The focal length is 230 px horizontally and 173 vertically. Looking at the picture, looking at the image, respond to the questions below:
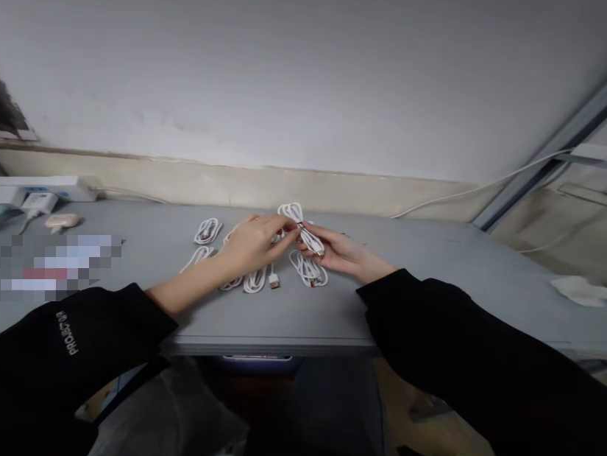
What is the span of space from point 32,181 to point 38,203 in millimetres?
60

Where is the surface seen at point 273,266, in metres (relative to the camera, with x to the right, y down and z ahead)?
(-0.048, 0.079, 0.354)

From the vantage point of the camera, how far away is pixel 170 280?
0.766ft

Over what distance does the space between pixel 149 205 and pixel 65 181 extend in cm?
15.5

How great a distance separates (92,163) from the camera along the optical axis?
448 millimetres

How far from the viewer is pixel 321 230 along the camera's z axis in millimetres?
318

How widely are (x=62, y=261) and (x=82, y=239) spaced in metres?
0.048

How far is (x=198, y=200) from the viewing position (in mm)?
536

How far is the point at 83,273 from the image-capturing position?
307 mm

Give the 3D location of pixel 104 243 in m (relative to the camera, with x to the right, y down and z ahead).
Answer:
(-0.322, 0.032, 0.337)

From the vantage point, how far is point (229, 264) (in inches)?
9.82

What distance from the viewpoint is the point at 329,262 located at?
334mm

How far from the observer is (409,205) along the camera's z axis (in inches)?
24.09

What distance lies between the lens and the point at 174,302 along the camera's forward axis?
219mm

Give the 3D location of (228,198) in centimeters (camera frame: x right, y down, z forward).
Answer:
(-18.1, -9.4, 53.9)
